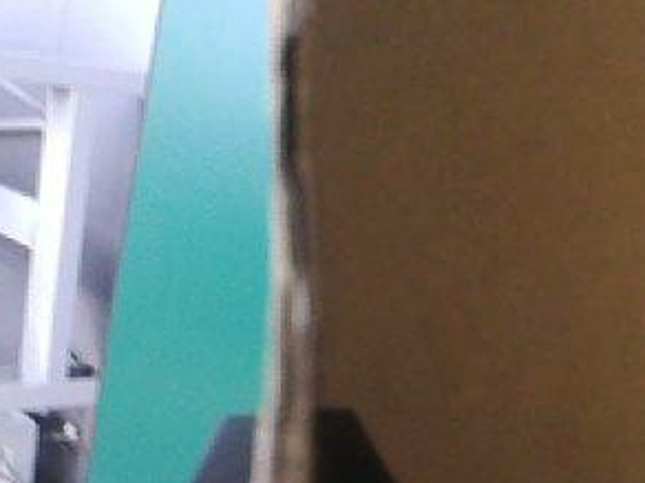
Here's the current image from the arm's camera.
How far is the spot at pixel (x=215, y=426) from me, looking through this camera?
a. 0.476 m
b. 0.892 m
a

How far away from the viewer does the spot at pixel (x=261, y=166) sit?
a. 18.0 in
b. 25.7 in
a

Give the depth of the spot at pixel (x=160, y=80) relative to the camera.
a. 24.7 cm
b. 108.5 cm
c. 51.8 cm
c

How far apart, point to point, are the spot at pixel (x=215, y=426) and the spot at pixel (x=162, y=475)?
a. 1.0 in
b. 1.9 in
b

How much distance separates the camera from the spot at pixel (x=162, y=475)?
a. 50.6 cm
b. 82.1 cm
a

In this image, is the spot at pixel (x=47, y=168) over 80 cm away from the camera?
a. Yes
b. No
a

